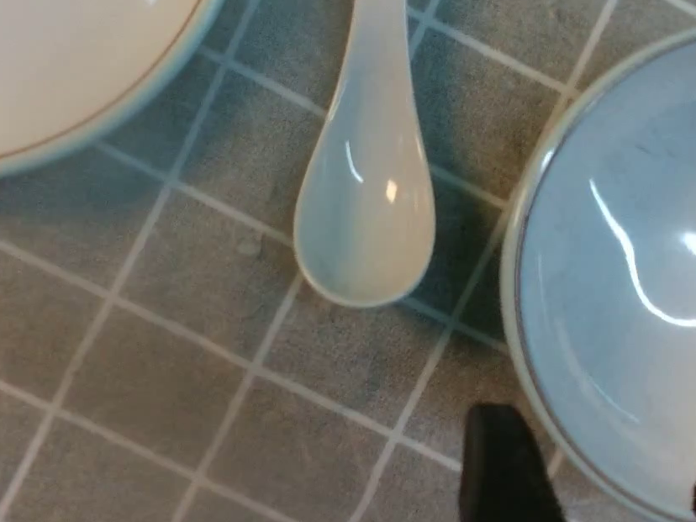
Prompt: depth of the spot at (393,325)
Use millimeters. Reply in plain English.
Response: From where the picture was taken, the spot at (393,325) is about 224 mm away.

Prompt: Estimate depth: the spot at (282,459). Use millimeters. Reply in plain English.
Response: Relative to the camera, the spot at (282,459) sits at a depth of 225 mm.

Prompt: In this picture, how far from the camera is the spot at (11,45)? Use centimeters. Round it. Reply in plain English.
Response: From the lens, the spot at (11,45) is about 21 cm away.

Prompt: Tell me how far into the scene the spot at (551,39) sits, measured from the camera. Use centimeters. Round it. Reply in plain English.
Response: From the viewpoint of this photo, the spot at (551,39) is 22 cm away.

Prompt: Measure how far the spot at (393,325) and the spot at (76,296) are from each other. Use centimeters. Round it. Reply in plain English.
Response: Measured in 3D, the distance from the spot at (393,325) to the spot at (76,296) is 9 cm.

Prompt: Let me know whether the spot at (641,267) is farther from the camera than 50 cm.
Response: No.

